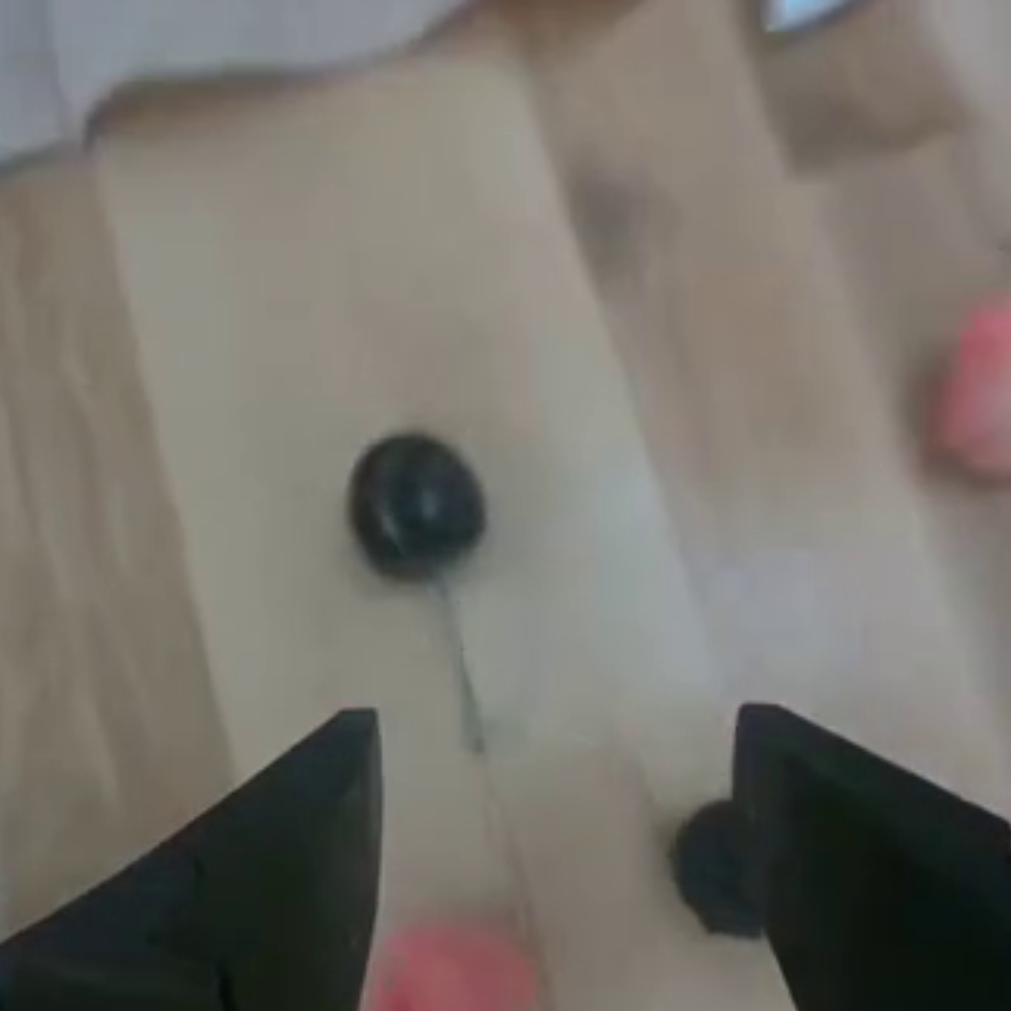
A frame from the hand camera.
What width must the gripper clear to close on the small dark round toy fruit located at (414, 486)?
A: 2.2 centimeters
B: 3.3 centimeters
A
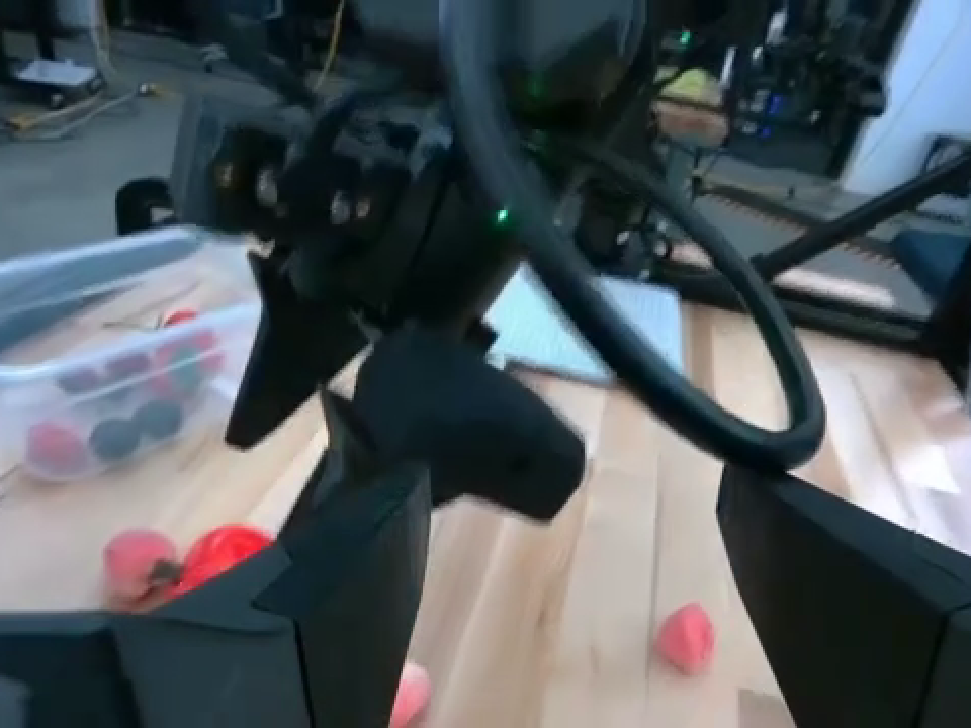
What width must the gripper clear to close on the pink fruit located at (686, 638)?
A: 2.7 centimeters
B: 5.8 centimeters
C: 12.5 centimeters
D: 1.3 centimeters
A
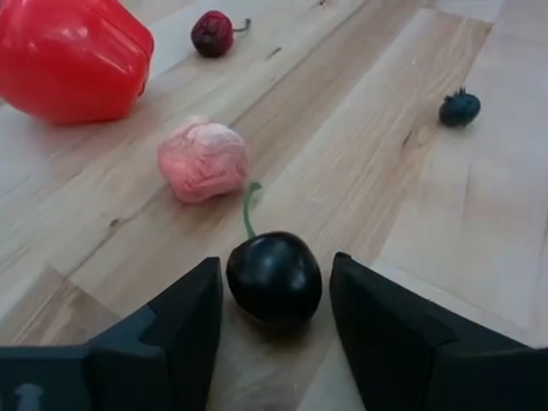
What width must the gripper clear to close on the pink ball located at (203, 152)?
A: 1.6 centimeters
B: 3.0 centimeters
B
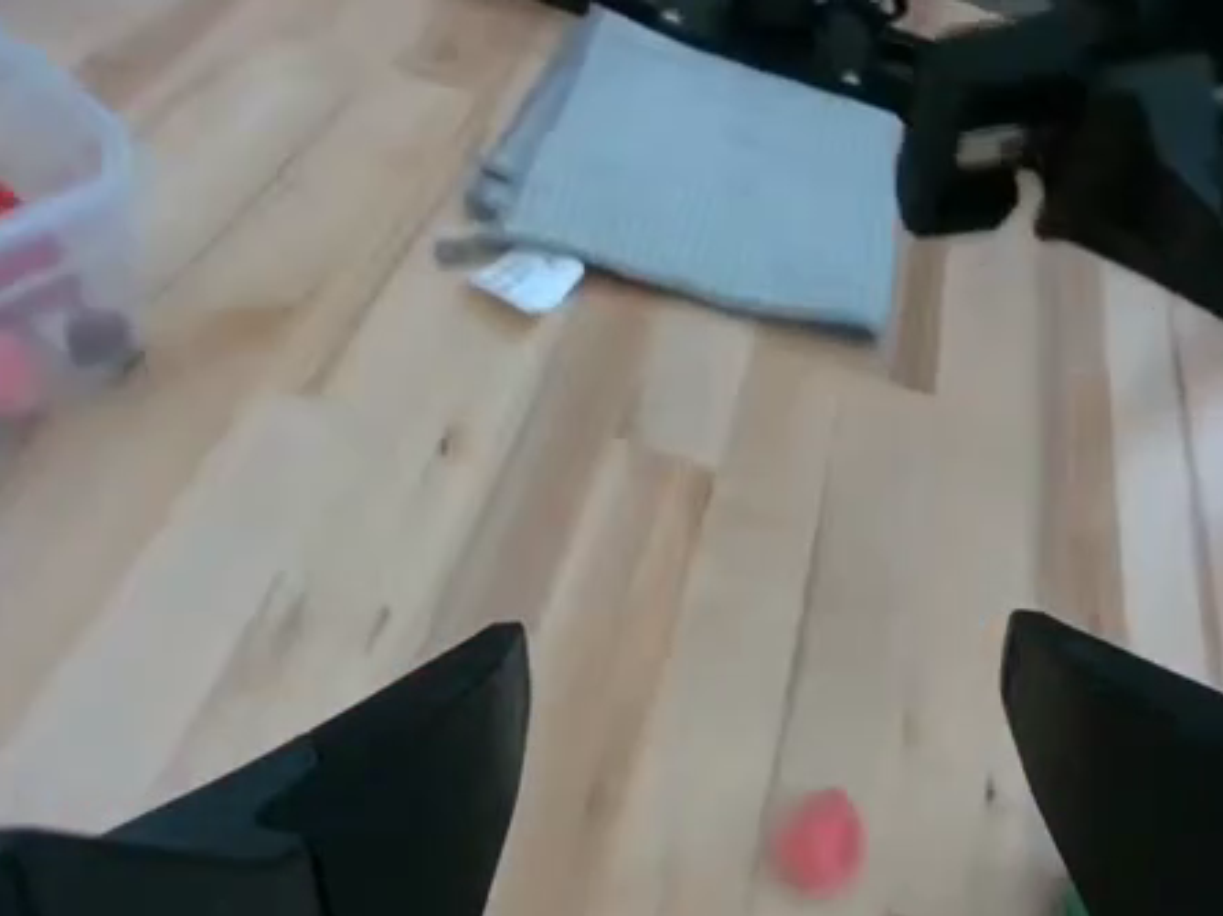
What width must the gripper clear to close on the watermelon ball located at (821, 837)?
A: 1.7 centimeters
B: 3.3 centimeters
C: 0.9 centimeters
B
